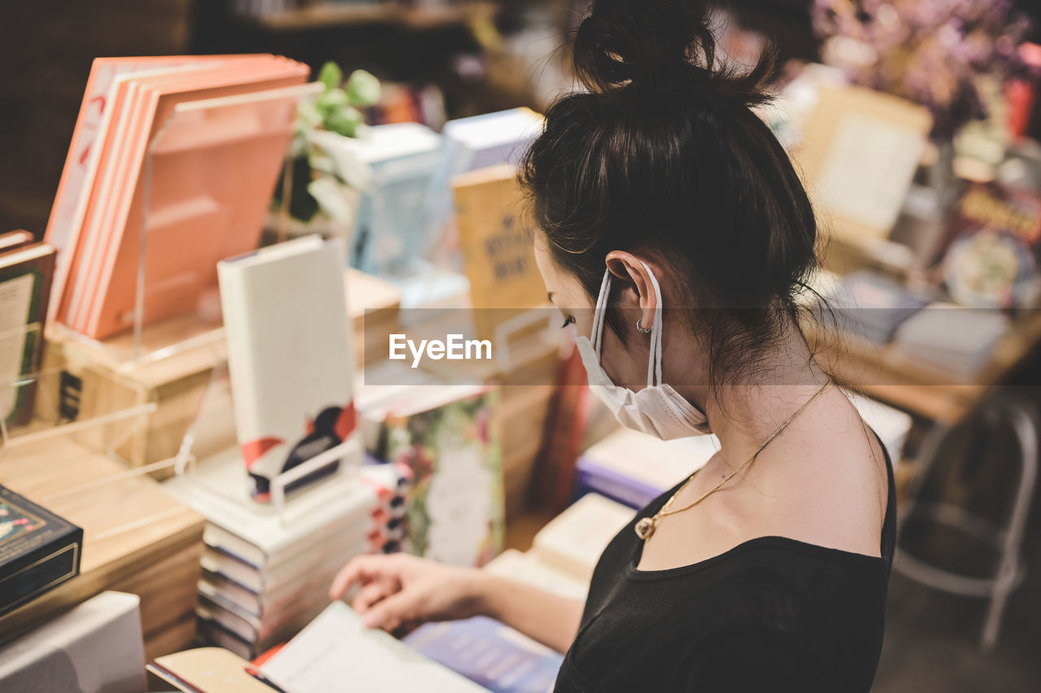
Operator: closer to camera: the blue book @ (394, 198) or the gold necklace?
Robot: the gold necklace
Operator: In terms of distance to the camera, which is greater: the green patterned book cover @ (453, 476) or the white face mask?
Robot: the green patterned book cover
